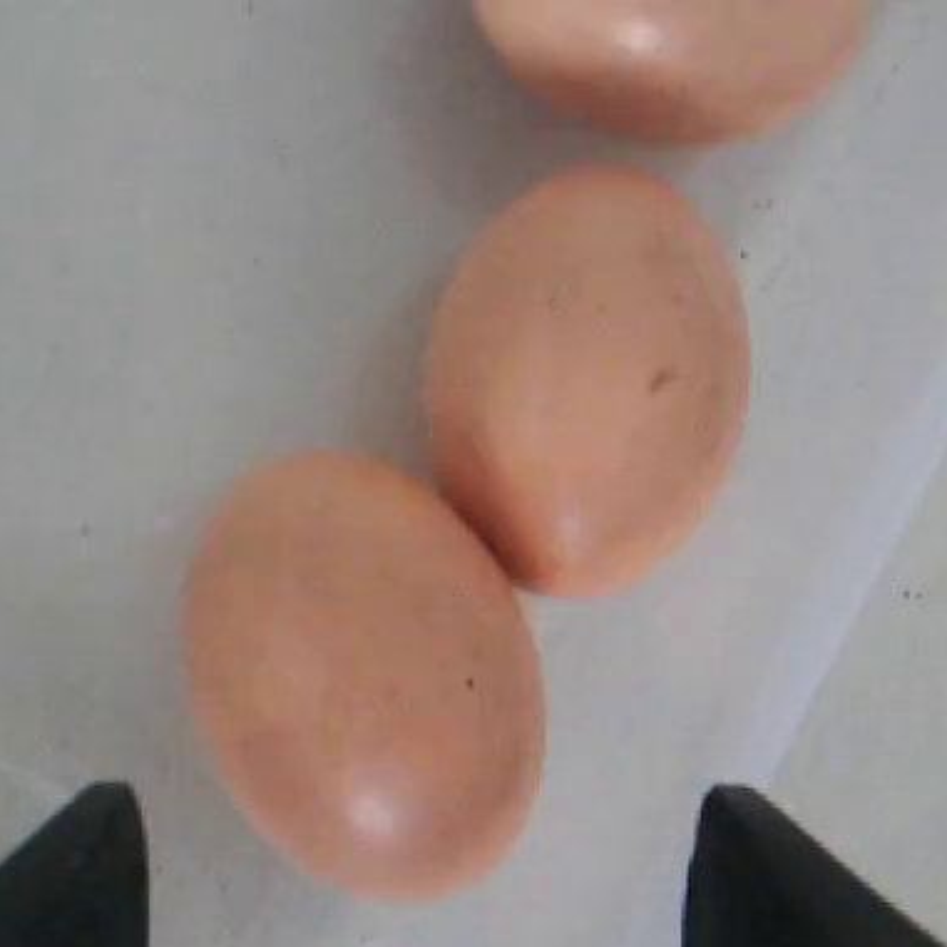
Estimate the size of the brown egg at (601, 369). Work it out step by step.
Actual size ≈ 4.5 cm
Endpoints: (447, 496), (728, 266)
Apparent size = √((728 - 447)² + (496 - 266)²) = 363 px
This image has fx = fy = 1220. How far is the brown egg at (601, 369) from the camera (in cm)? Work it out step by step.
Distance = focal length · actual size / apparent size = 1220 · 4.5 / 363 = 15.1 cm
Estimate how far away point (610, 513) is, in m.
0.149
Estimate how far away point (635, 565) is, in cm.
15.3
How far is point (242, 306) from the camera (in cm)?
17.9
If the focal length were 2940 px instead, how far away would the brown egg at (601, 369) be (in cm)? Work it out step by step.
Distance = focal length · actual size / apparent size = 2940 · 4.5 / 363 = 36.4 cm
